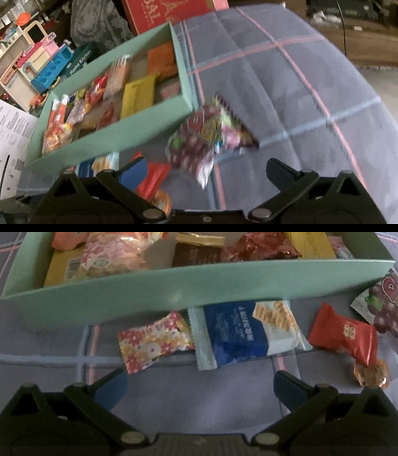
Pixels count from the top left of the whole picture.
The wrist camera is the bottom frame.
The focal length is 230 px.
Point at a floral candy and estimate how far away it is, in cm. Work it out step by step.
Position in the image: (156, 345)
Edges: (121, 355), (189, 328)
Apparent size = sqrt((189 - 121)**2 + (355 - 328)**2) = 73 px
Physical size ~ 5.8 cm
Depth = focal length * physical size / apparent size = 230 * 5.8 / 73 = 18.3 cm
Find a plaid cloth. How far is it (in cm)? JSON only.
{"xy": [28, 334], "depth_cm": 17.4}
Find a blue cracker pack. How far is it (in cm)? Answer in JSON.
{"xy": [243, 331], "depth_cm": 17.6}
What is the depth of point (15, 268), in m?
0.15
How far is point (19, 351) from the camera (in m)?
0.16
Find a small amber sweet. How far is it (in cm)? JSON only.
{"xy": [371, 374], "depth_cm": 15.8}
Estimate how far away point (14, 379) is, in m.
0.15
